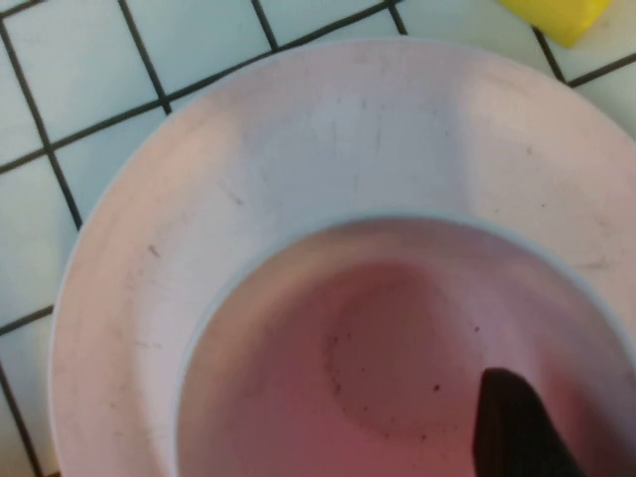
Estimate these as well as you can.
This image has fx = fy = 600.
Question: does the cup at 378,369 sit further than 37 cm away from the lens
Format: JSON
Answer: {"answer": false}

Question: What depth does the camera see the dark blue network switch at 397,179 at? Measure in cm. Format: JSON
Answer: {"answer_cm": null}

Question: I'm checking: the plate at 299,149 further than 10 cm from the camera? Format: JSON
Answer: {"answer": true}

